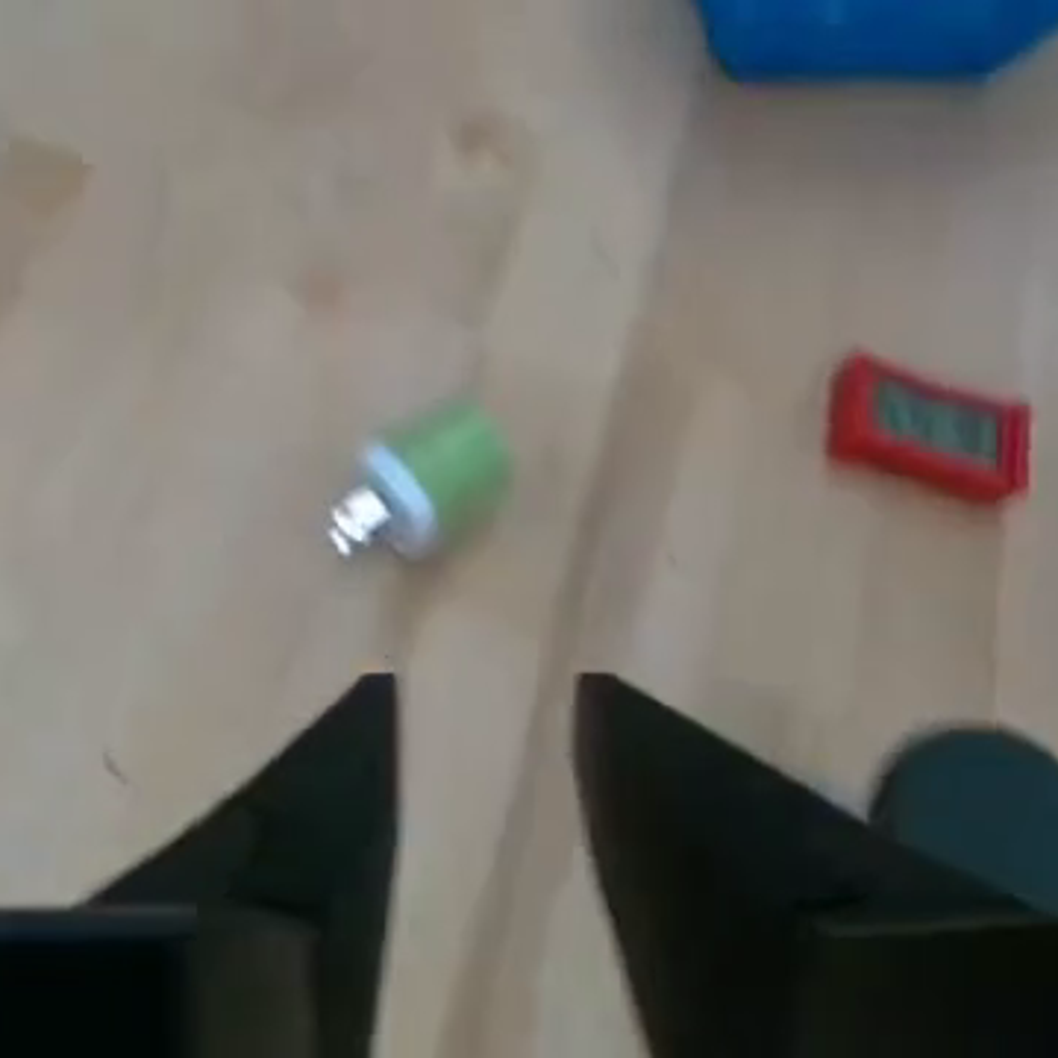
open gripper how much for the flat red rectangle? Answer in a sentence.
The breadth of the flat red rectangle is about 3.3 centimeters.
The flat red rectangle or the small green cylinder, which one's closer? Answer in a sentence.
Comparing the small green cylinder with the flat red rectangle, the nearer to the camera is the small green cylinder.
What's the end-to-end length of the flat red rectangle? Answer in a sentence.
The actual length of the flat red rectangle is close to 6.5 centimeters.
